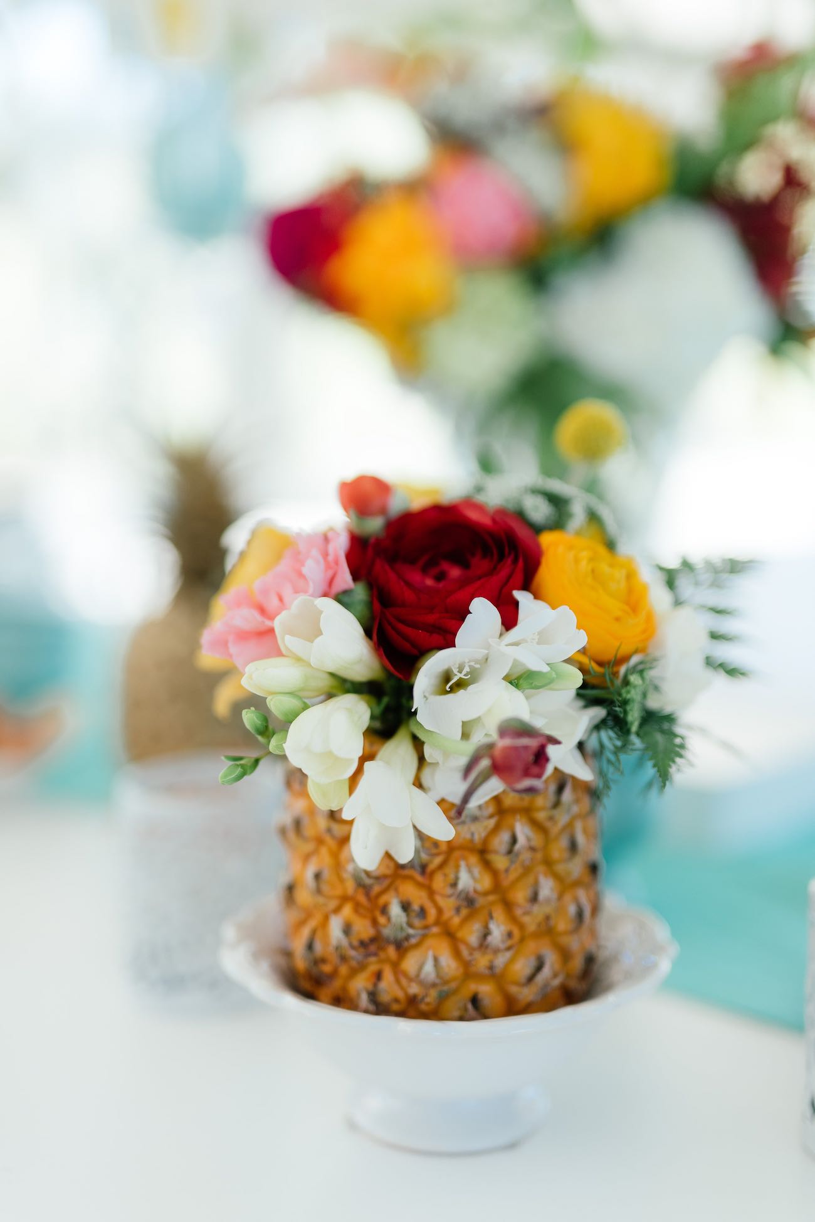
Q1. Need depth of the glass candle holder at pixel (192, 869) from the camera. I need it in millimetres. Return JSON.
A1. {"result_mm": 782}

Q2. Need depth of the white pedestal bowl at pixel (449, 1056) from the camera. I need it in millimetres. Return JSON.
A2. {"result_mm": 628}

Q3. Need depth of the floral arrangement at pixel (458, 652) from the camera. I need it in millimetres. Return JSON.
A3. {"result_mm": 582}

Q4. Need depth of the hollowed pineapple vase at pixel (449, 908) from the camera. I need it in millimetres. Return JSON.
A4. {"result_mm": 627}

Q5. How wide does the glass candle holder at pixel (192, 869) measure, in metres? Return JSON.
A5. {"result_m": 0.069}

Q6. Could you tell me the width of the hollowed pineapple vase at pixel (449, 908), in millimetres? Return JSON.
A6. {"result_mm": 110}

